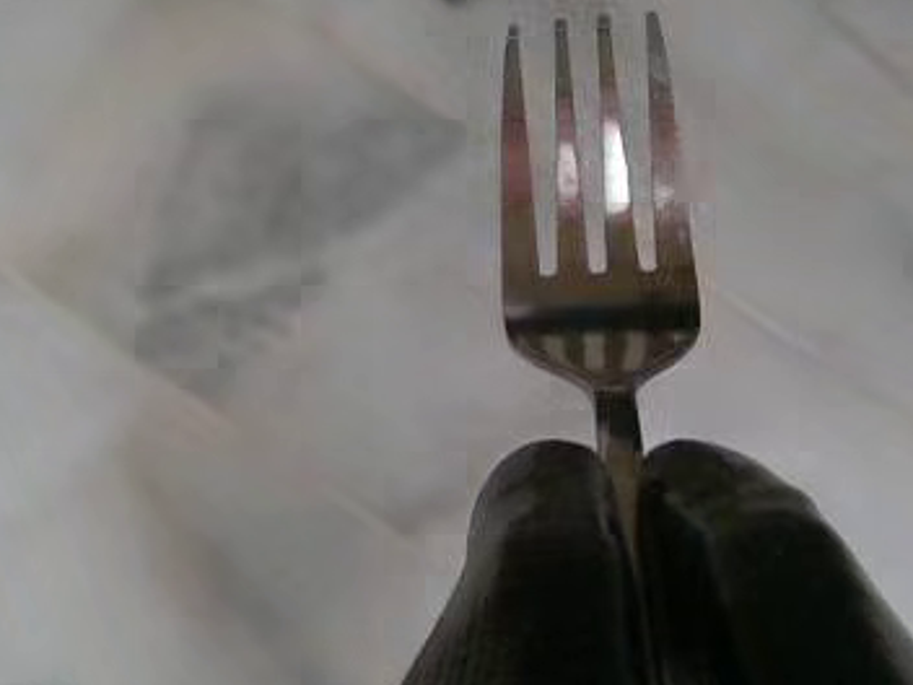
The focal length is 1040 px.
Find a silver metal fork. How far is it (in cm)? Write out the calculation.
Location: (603, 330)
Endpoints: (503, 294), (697, 285)
Size in pixels = √((697 - 503)² + (294 - 285)²) = 194 px
Physical size ≈ 2.3 cm
Distance from the camera = focal length · physical size / size in pixels = 1040 · 2.3 / 194 = 12.3 cm
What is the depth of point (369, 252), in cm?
70.0
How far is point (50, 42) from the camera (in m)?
0.77
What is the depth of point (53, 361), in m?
0.70
